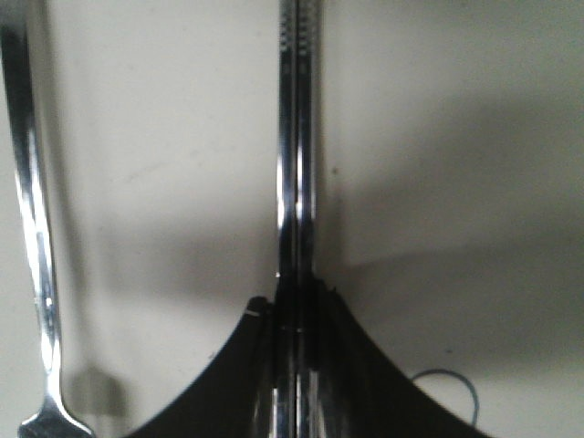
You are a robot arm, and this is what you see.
**Next, the distance between the fork handle near x=33, y=237 and the surface at x=223, y=207. (in centimetres) Round it. Say it as you would aloud.**
five centimetres

**If you stretched a string from the surface at x=557, y=56 straight to the chopsticks near x=298, y=164, how long would it be (centimetres)? Round it. Say it as you would aloud.**
six centimetres

**What's the camera depth reading for the surface at x=335, y=382 (centimetres)? Round it. Say it as you would aloud.**
nine centimetres

**Can you tell me which is farther away, the fork handle near x=33, y=237 or the surface at x=557, y=56?**
the fork handle near x=33, y=237

**Depth estimate for the chopsticks near x=298, y=164, please. (in centimetres) Round it. Say it as you would aloud.**
eleven centimetres

**From the camera, how far is the surface at x=223, y=207 (centimetres)? Round it. Say it as you would aloud.**
twelve centimetres

